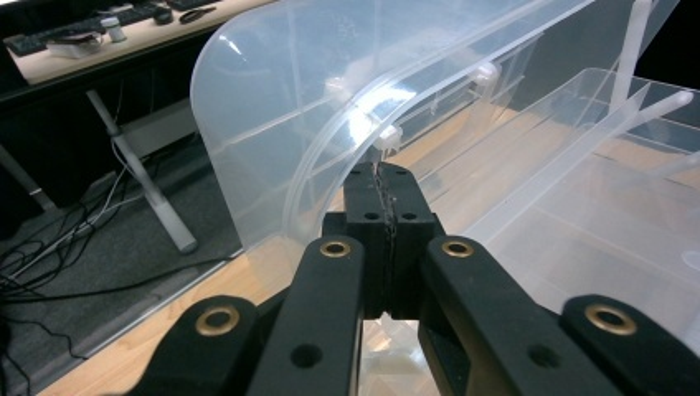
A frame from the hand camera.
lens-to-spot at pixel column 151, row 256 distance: 139 cm
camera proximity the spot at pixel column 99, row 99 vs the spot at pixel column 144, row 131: The spot at pixel column 99, row 99
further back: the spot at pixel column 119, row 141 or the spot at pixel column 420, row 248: The spot at pixel column 119, row 141
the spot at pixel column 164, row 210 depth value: 153 cm
